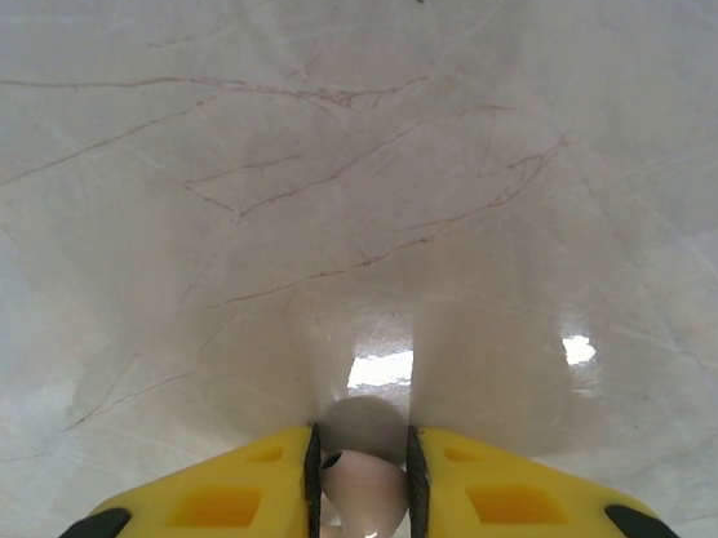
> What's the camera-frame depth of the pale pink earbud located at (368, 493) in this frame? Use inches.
Approximately 3.4in.
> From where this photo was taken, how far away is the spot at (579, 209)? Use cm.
Maybe 7.0cm.
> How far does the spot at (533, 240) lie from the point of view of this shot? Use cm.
7.2cm or so.
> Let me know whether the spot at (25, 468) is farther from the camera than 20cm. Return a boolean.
false
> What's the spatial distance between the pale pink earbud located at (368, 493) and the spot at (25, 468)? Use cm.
Around 7.2cm, point to point.
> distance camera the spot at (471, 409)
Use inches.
Close to 3.4in.
